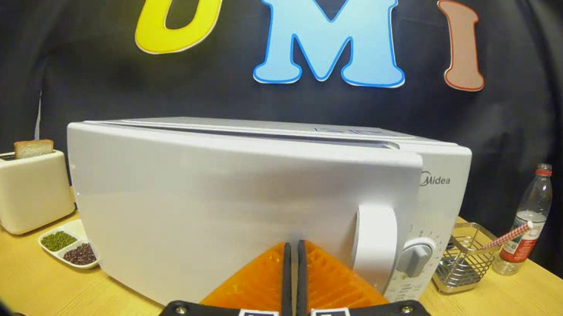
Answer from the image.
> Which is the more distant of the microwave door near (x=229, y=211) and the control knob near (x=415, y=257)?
The control knob.
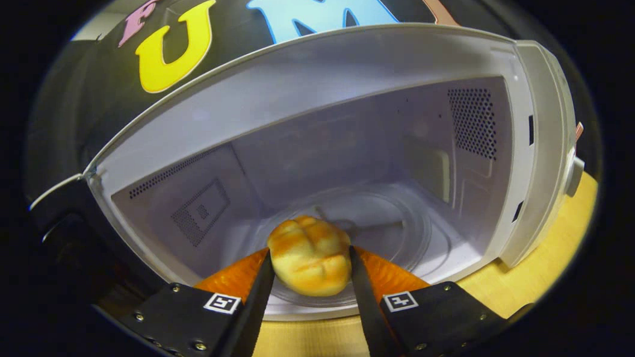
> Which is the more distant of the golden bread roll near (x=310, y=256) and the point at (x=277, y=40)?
The point at (x=277, y=40).
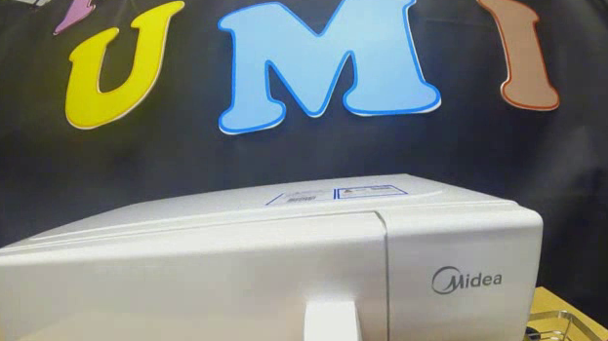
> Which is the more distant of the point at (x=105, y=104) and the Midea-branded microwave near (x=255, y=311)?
The point at (x=105, y=104).
